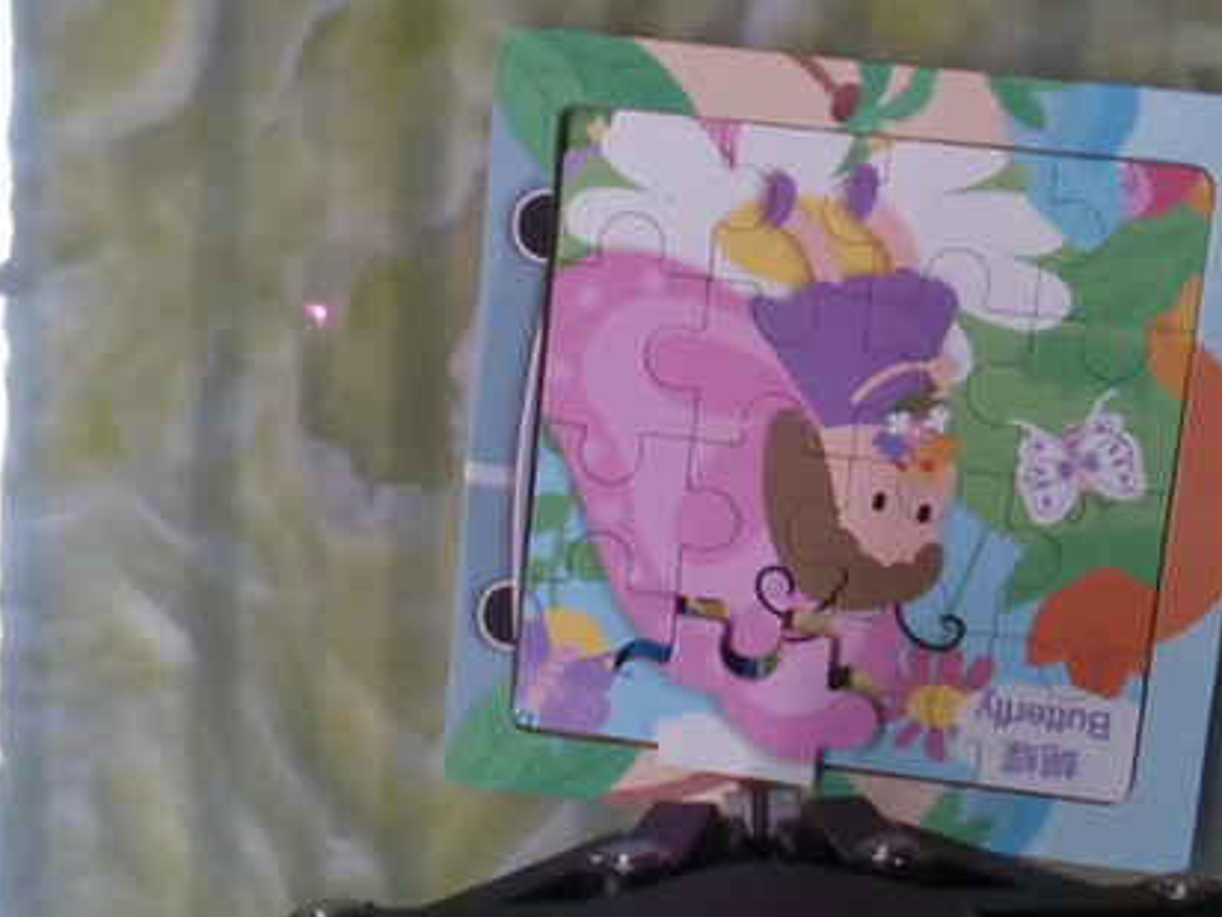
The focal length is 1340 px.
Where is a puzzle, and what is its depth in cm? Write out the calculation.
Location: (867, 470)
Edges: (837, 768), (898, 74)
Size in the image = √((898 − 837)² + (768 − 74)²) = 697 px
Real size ≈ 13.4 cm
Distance = focal length × real size / size in the image = 1340 × 13.4 / 697 = 25.8 cm
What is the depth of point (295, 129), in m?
0.26
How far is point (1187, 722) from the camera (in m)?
0.26
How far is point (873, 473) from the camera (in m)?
0.26
